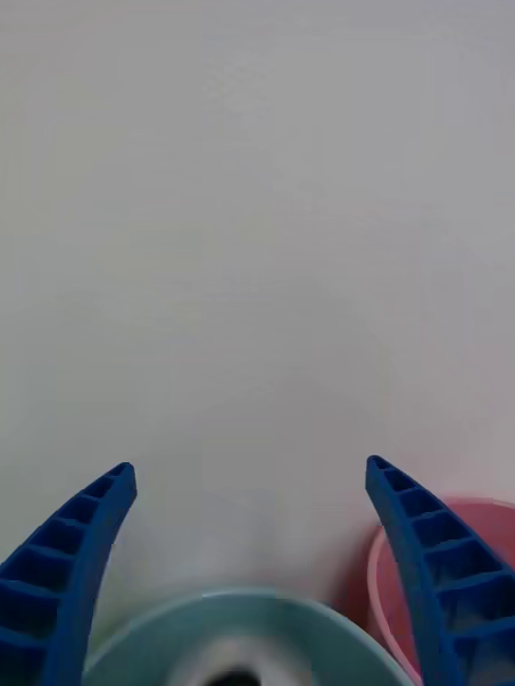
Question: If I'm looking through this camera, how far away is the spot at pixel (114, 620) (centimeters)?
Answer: 23.5 cm.

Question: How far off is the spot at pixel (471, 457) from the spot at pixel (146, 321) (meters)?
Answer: 0.244 m.

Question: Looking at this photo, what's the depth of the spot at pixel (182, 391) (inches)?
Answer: 8.2 in.

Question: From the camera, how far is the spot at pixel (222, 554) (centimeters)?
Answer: 25.0 cm.

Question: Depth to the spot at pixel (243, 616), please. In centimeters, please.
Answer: 24.0 cm.

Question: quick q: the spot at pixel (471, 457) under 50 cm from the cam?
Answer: Yep.

